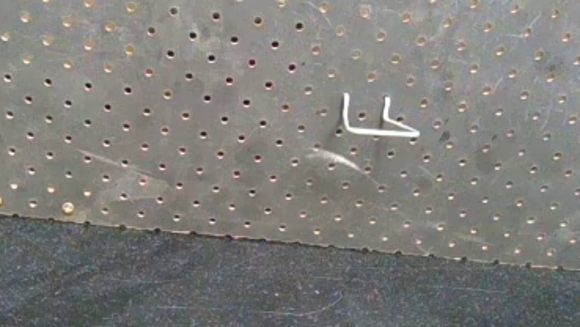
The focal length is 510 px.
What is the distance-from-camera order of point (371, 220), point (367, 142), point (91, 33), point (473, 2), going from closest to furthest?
point (91, 33)
point (473, 2)
point (367, 142)
point (371, 220)

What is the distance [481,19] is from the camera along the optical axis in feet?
1.100

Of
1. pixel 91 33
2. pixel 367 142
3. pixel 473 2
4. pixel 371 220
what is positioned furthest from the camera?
pixel 371 220

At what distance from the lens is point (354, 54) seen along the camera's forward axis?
33.4 cm

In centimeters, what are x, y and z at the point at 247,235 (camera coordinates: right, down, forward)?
(-3.2, 5.4, 38.0)

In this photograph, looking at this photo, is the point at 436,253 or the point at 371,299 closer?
the point at 371,299

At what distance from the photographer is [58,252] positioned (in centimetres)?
32.7

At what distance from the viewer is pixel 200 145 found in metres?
0.346

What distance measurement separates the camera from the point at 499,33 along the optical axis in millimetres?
341

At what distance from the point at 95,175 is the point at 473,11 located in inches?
10.54

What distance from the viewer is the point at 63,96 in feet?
1.047

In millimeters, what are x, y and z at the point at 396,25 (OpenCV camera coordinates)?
(64, -85, 330)

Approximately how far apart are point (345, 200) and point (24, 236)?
22.9 centimetres

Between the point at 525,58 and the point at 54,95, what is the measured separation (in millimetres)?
305

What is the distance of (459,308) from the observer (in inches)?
14.13

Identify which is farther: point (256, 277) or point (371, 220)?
point (371, 220)

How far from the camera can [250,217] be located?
374mm

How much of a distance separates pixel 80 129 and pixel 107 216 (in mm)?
69

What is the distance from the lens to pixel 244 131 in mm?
345

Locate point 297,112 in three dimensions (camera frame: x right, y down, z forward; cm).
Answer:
(0.4, -3.4, 34.5)

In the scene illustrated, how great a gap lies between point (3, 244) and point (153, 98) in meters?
0.144

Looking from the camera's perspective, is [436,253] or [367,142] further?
[436,253]

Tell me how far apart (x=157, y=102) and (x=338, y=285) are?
174 millimetres
